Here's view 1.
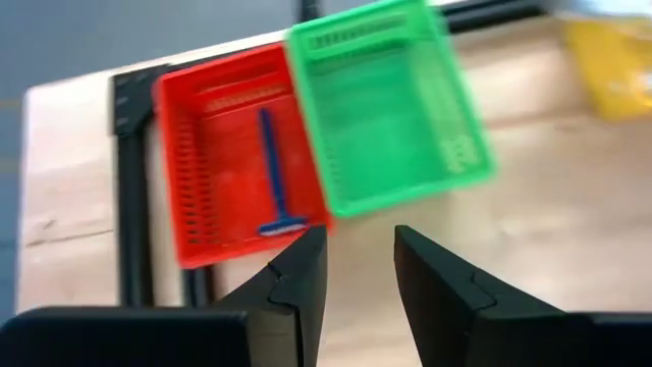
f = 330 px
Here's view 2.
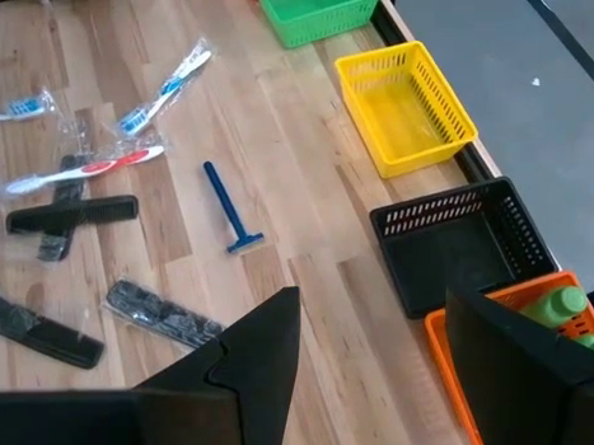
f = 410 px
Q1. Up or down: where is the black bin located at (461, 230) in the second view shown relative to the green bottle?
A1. up

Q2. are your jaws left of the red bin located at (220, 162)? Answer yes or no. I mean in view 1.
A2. No.

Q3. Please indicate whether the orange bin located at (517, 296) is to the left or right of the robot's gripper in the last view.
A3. right

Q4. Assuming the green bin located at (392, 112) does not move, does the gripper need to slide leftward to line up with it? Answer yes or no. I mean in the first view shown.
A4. No.

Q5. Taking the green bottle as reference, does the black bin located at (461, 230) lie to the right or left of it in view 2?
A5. left

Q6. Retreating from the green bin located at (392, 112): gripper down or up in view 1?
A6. down

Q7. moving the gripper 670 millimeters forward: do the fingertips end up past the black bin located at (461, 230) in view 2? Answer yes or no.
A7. Yes.

